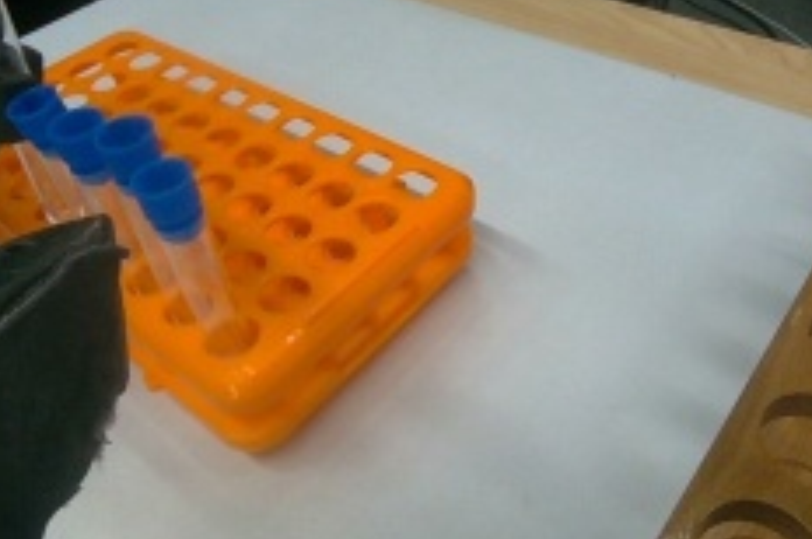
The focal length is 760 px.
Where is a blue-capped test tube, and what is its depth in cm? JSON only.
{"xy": [183, 257], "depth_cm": 20.7}
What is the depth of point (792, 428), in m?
0.16
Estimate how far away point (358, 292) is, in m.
0.25
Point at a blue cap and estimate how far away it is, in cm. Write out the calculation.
Position in the image: (166, 190)
Endpoints: (152, 162), (190, 237)
Apparent size = √((190 − 152)² + (237 − 162)²) = 84 px
Physical size ≈ 2.2 cm
Distance = focal length × physical size / apparent size = 760 × 2.2 / 84 = 19.9 cm
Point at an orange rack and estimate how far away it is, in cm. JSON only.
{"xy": [337, 211], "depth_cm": 28.1}
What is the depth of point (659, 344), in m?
0.28
